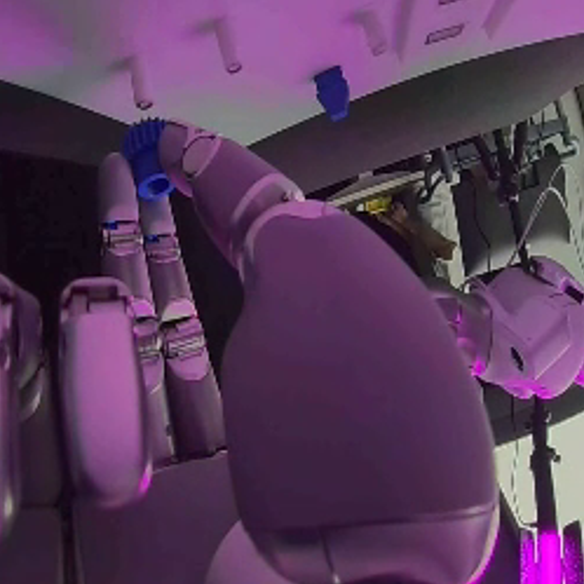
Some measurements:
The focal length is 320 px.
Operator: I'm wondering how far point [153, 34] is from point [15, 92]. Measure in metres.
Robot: 0.07 metres.
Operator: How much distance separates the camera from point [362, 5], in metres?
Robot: 0.13 metres.
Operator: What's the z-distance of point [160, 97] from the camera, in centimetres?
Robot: 15 centimetres.
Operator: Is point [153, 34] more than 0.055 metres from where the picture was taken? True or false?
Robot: True.
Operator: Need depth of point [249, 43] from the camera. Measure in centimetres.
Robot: 13 centimetres.
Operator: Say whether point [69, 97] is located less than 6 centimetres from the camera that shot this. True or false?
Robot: False.
